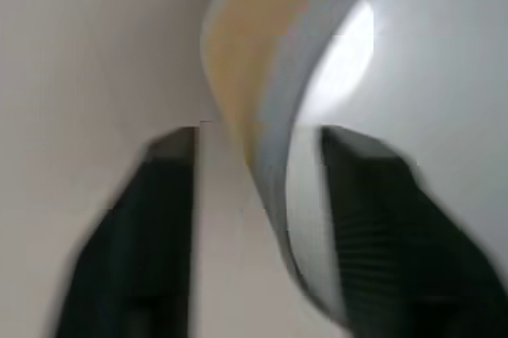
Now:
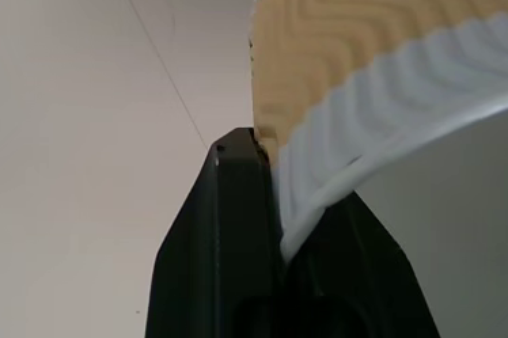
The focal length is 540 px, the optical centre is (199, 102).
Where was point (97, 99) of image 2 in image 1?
[72, 183]
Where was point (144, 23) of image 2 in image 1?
[128, 111]
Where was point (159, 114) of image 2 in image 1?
hidden
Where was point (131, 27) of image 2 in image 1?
[115, 114]
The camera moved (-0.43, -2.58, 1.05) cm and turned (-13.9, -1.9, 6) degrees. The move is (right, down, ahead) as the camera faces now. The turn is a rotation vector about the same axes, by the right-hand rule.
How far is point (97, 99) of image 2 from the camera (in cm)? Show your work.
In image 1: (72, 183)
Lens distortion: small
With the camera's turn undone = (72, 183) rotated by (13.9, 1.9, -6) degrees = (94, 63)
Parallax in y = 63 − 99 = -36 px
Pixels from centre = 63 − 102 = -39 px
Depth = (focal length × move down − pixels from centre × move ahead) / parallax = (540 × (-2.58) − (-39) × 1.05) / (-36) = (-1393.2 − (-40.95)) / (-36) = -1352.25 / (-36) = 37.6 cm
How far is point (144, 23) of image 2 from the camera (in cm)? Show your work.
In image 1: (128, 111)
Lens distortion: small
With the camera's turn undone = (128, 111) rotated by (13.9, 1.9, -6) degrees = (139, -15)
Parallax in y = -15 − 23 = -38 px
Pixels from centre = -15 − 102 = -117 px
Depth = (focal length × move down − pixels from centre × move ahead) / parallax = (540 × (-2.58) − (-117) × 1.05) / (-38) = (-1393.2 − (-122.85)) / (-38) = -1270.35 / (-38) = 33.4 cm
